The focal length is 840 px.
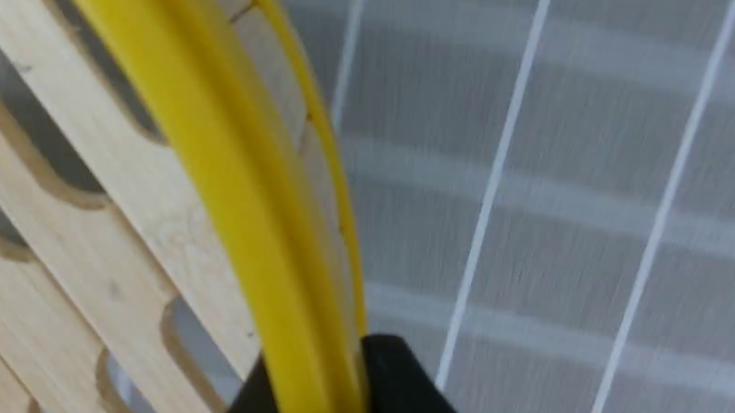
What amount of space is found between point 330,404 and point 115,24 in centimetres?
4.0

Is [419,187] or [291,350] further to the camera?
[419,187]

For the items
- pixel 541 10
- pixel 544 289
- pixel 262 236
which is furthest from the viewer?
pixel 544 289

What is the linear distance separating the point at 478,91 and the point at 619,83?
1.52 inches

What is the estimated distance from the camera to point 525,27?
0.24 meters

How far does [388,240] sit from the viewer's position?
0.26 metres

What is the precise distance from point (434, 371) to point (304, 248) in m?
0.20

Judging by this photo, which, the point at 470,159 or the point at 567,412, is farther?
the point at 567,412

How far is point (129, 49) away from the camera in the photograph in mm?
67

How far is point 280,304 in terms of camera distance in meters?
0.08

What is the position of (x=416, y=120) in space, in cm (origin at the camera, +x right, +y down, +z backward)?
(1.4, -2.5, -24.4)

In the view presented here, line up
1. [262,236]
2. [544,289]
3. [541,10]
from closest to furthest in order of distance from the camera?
[262,236]
[541,10]
[544,289]

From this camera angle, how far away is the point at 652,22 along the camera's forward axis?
0.772 feet

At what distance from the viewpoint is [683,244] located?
0.26 metres

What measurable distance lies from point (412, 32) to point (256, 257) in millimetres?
172

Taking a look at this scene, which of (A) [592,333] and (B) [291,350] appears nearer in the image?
(B) [291,350]

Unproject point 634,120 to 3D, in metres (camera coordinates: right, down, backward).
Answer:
(0.075, -0.024, -0.244)

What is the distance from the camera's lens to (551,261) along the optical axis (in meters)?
0.26

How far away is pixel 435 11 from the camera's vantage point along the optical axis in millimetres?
235

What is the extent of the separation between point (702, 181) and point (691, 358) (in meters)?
0.06

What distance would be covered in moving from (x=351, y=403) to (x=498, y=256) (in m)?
0.18

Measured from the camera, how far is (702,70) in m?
0.24

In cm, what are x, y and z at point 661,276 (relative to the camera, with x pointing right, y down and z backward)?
(8.7, 2.1, -25.9)
